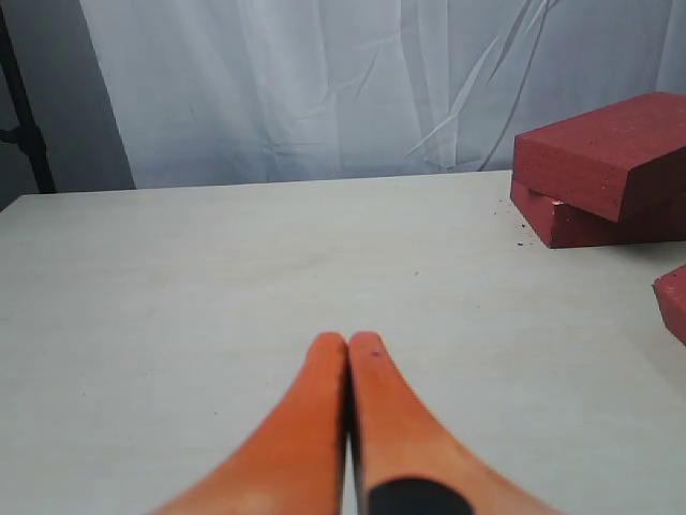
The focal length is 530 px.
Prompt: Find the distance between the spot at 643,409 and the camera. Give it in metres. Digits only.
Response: 0.343

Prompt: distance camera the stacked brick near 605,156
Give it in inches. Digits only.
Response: 18.3

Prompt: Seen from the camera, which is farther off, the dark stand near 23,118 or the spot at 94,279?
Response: dark stand near 23,118

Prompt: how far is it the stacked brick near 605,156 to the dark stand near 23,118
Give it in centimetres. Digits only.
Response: 69.8

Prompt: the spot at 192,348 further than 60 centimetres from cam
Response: no

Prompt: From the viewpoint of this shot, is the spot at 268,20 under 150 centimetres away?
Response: yes

